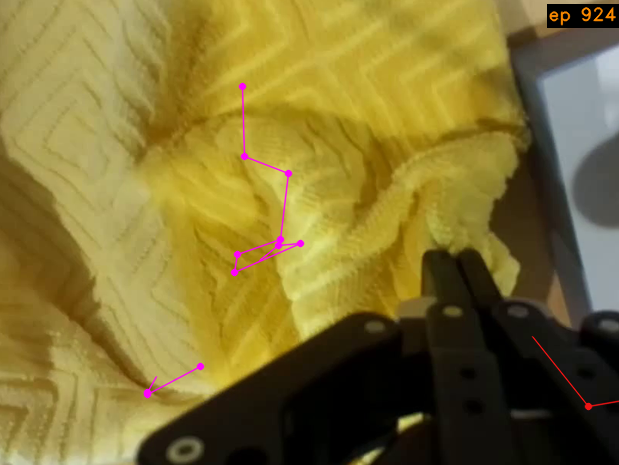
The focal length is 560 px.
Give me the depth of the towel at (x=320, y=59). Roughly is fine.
0.20 meters.
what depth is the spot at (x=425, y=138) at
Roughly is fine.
0.20 meters.
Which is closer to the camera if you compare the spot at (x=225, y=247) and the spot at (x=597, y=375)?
The spot at (x=597, y=375).
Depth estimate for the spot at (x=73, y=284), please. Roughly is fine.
0.25 meters.
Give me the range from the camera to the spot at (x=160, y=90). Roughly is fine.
0.21 meters.
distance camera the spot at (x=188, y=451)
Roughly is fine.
0.09 meters.
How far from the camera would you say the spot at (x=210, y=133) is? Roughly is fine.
0.21 meters.
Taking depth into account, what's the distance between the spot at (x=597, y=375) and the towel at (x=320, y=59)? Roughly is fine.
0.14 meters.
